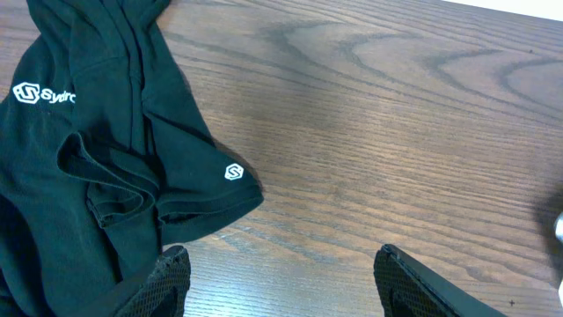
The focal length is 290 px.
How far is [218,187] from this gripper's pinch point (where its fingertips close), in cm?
20.1

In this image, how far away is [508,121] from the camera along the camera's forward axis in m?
0.347

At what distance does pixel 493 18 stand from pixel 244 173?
1.295 feet

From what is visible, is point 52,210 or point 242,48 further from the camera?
point 242,48

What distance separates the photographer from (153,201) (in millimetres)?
263

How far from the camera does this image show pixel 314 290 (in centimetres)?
28.2

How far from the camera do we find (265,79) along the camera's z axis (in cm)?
33.2

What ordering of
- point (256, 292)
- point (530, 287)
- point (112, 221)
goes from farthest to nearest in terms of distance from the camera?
1. point (530, 287)
2. point (256, 292)
3. point (112, 221)

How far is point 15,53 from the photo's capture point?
31.4 centimetres

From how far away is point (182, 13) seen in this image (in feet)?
1.131

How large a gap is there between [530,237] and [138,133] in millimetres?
434

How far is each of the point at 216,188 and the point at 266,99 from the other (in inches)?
4.53

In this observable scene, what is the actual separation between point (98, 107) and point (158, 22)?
13.0 centimetres

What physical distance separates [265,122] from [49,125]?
8.51 inches

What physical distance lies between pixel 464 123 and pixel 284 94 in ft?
0.720

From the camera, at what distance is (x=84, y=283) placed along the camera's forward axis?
251mm

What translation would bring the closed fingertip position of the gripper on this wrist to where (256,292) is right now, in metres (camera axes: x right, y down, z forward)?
(-0.026, 0.096, 0.182)

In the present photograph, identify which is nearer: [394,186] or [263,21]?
[394,186]

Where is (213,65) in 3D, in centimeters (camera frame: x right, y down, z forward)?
(-8.2, -10.8, 33.1)

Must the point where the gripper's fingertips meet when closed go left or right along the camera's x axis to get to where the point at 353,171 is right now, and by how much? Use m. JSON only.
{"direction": "right", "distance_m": 0.078}

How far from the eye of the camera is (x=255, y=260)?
284 millimetres

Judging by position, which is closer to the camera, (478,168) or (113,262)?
(113,262)

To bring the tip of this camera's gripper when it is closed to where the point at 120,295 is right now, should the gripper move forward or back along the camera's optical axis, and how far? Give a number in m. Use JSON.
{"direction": "back", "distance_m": 0.034}

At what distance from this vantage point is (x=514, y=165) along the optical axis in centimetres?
33.3

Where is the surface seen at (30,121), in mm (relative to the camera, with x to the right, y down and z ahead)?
(-254, -38, 284)

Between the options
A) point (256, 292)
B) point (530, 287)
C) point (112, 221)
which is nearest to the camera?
point (112, 221)

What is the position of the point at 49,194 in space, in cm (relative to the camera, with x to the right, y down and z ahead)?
(-21.9, 3.3, 26.4)
